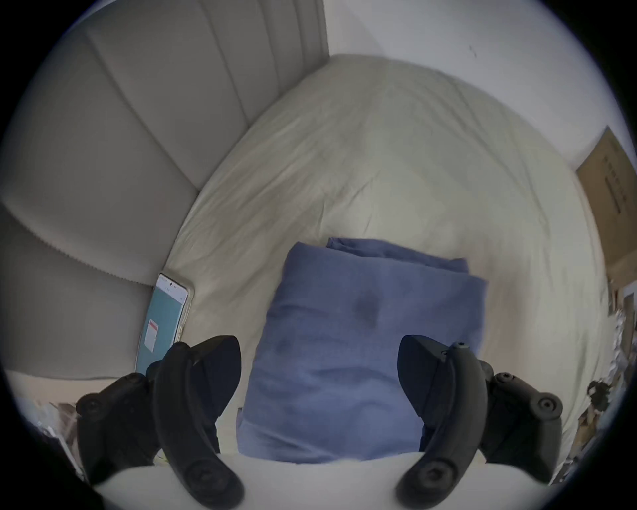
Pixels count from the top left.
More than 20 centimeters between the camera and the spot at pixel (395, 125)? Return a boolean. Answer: True
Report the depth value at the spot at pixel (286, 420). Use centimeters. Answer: It's about 13.1 centimeters away.
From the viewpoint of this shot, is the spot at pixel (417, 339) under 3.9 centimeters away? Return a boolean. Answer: False
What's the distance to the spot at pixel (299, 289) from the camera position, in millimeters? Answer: Its depth is about 162 millimeters.
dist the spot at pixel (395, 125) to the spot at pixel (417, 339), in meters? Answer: Around 0.343 meters.
